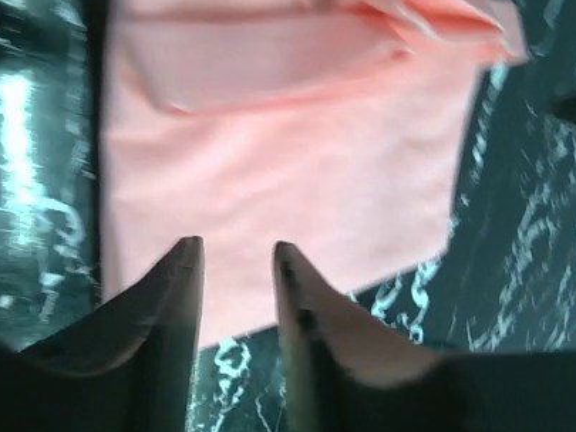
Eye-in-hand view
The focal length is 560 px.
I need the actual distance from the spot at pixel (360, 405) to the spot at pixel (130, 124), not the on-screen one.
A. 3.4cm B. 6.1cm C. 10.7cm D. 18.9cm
D

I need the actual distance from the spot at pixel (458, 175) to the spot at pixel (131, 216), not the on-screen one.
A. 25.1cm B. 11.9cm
A

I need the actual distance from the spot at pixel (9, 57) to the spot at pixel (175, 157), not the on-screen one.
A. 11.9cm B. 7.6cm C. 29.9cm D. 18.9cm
B

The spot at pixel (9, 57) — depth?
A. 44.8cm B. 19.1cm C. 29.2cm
B

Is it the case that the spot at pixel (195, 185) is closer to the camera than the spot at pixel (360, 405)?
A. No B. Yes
A

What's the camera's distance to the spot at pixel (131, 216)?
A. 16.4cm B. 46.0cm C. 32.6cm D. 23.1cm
D

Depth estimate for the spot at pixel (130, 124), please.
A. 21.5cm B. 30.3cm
A

